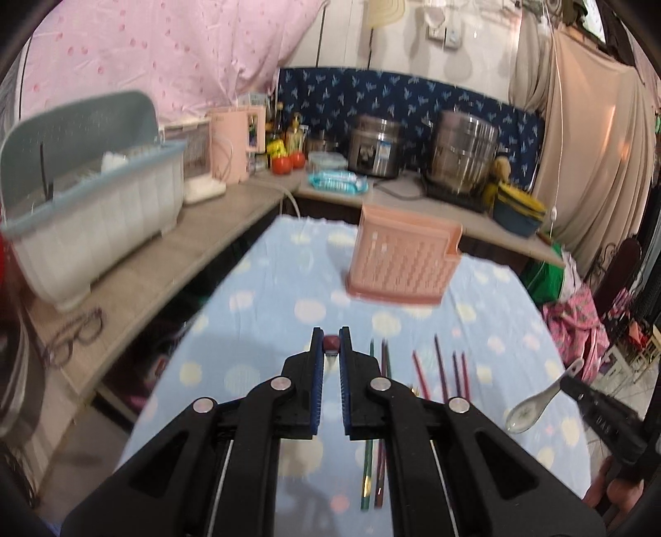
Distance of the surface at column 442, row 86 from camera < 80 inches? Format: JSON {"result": true}
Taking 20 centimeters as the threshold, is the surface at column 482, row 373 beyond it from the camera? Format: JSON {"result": true}
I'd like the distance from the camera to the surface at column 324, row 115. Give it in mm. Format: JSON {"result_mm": 1182}
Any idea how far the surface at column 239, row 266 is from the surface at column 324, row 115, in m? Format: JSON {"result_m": 1.095}
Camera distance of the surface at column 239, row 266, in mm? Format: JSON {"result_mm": 460}
